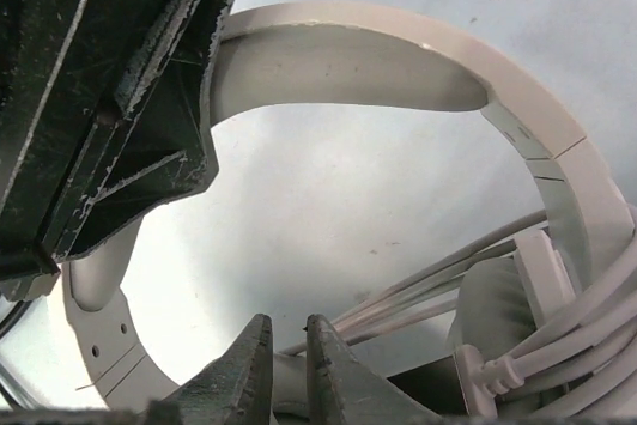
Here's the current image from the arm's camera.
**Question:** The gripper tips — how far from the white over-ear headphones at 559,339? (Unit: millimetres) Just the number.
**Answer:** 70

